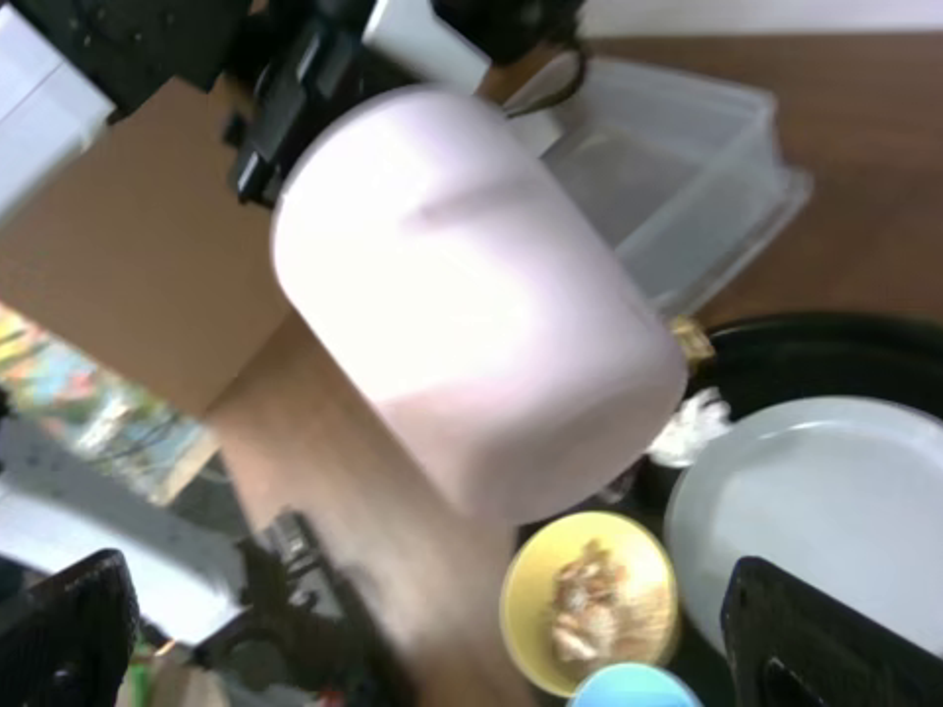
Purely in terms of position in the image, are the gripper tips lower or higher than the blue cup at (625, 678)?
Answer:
Higher.
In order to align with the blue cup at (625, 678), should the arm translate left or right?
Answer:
right
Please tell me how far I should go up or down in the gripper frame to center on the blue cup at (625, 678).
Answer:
Down: 23.5 cm.
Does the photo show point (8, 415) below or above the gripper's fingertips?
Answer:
Above.
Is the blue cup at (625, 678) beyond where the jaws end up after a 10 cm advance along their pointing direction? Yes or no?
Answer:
Yes.
